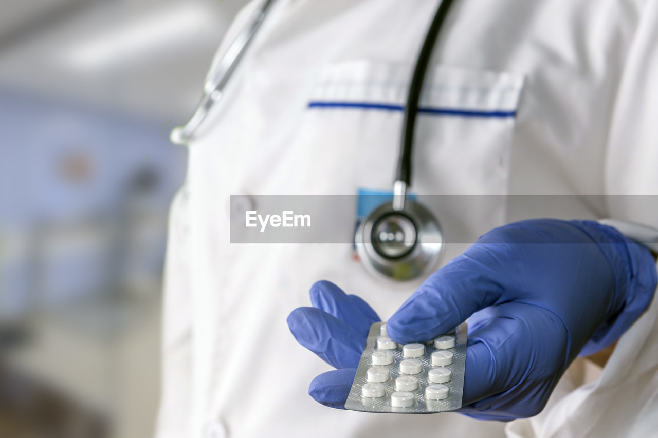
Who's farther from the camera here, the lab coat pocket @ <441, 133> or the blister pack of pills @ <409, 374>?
That's the lab coat pocket.
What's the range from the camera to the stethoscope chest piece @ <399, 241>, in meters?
About 0.380 meters from the camera.
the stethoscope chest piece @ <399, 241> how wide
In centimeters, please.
Best guess: 4.6 centimeters.
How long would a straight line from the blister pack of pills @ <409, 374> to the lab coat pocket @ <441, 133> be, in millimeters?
I get 163 millimeters.
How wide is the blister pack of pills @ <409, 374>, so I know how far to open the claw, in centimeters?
Just about 4.8 centimeters.
